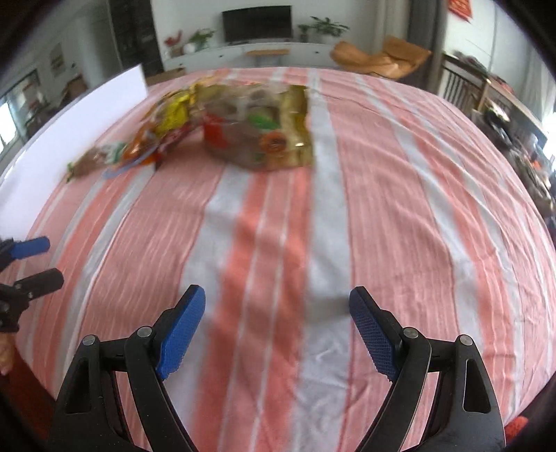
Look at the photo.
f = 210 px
In this photo, of pixel (x=203, y=65) and pixel (x=163, y=135), the more distant one is pixel (x=203, y=65).
In camera coordinates, pixel (x=332, y=102) has a depth of 292 mm.
Comparing how far pixel (x=388, y=279) and pixel (x=301, y=401) are from the camera, the nearer is pixel (x=301, y=401).
Looking through the camera, pixel (x=412, y=151) is about 214 mm away.
Pixel (x=277, y=385) sits 98 mm from the camera.
